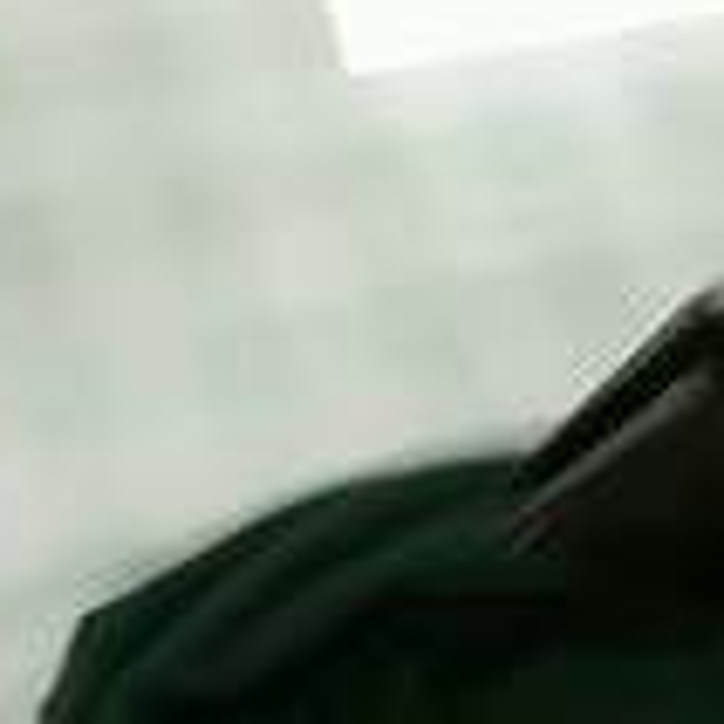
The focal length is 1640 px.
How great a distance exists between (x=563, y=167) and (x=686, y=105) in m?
0.070

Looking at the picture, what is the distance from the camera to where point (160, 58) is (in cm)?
74.9

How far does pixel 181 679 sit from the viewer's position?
55.6 cm

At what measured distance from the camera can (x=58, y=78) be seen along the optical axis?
736mm

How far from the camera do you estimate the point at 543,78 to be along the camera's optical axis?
770mm

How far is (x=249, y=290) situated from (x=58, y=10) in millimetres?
165

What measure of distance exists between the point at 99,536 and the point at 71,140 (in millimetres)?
185

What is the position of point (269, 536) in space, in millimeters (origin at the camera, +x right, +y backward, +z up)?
(-35, -613, -65)

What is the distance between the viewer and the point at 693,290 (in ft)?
2.385

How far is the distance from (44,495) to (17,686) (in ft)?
0.259

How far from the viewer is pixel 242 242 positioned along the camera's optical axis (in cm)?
70.9

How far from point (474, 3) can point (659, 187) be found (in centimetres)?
12.5

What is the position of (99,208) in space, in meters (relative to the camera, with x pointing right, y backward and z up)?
(-0.112, -0.708, 0.065)

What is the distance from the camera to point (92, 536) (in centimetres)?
64.0

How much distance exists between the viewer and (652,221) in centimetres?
74.1

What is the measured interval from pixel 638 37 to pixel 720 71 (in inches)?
1.62

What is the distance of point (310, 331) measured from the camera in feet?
2.276

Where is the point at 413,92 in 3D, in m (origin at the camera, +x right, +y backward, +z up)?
(0.023, -0.757, 0.121)
